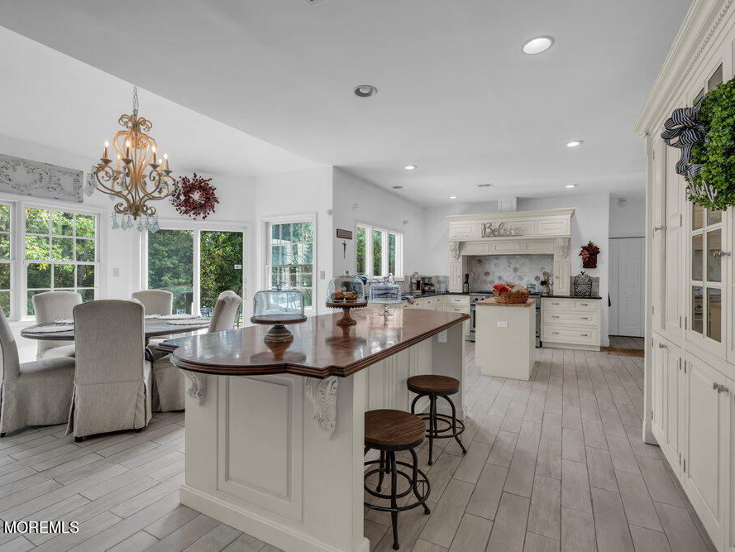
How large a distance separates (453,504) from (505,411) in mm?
1611

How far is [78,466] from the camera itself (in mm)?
2460

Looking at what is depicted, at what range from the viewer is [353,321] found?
8.13ft

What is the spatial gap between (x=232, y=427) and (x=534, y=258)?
6705mm

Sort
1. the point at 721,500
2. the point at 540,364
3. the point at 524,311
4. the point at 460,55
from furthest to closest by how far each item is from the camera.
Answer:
the point at 540,364, the point at 524,311, the point at 460,55, the point at 721,500

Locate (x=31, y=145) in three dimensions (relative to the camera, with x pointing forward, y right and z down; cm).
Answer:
(426, -373, -145)

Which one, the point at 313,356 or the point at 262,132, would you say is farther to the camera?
the point at 262,132

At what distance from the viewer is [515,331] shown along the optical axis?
457 centimetres

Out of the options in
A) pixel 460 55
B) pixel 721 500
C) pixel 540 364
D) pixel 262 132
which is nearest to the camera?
pixel 721 500

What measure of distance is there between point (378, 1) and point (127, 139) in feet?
8.16

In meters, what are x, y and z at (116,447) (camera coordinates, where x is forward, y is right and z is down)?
(2.75, -1.80, 1.22)

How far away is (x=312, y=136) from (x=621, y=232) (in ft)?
21.5

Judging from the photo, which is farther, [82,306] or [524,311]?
[524,311]

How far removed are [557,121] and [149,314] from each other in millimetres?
4814

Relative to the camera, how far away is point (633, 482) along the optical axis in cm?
231

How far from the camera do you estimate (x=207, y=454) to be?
1967 mm

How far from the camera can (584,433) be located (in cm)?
304

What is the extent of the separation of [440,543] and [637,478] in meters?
1.43

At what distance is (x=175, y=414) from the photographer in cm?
342

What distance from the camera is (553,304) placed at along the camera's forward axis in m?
6.47

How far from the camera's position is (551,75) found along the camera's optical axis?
8.97 feet

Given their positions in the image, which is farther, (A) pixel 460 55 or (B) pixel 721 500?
(A) pixel 460 55

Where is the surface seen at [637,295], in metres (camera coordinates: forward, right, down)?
(7.39, 5.13, 0.36)
